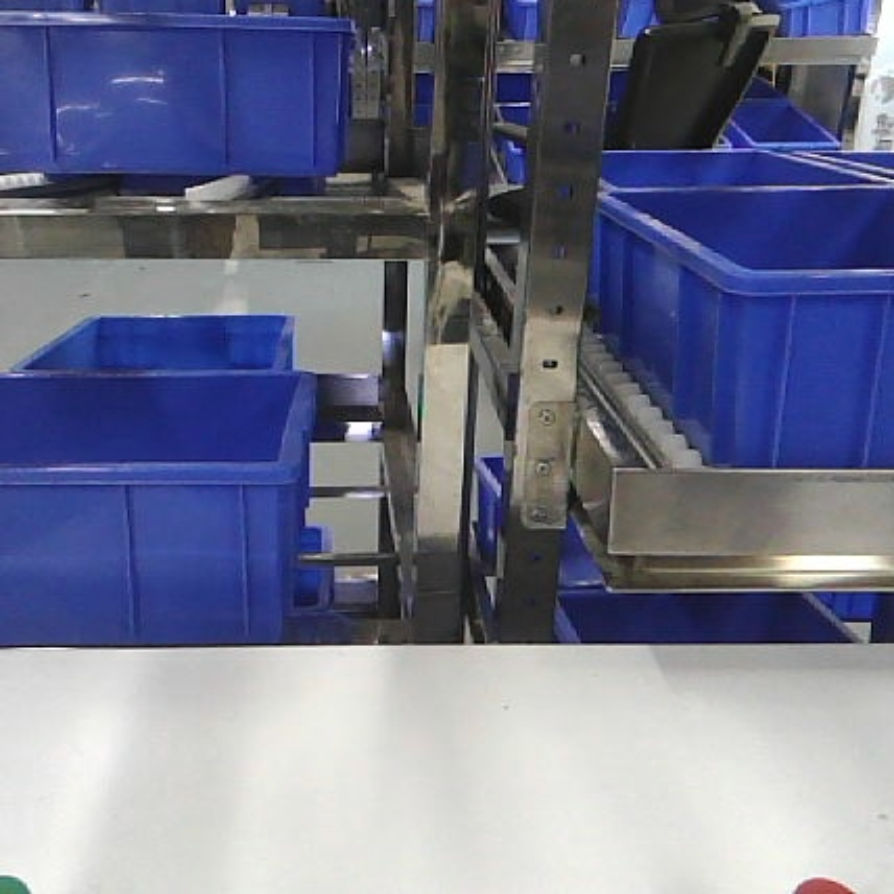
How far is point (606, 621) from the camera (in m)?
1.359
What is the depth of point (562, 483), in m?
0.902
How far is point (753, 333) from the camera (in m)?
0.746
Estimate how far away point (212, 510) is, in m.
0.883
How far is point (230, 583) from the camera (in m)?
0.905
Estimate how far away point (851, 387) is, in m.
0.759
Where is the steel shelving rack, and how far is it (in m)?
(638, 525), 0.770 m
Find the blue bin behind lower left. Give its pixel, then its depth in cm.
(153, 341), 161.2 cm
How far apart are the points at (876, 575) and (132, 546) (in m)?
0.609
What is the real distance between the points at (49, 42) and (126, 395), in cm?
40.1
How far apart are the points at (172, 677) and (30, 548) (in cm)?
18.4
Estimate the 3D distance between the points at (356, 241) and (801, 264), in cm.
64.1
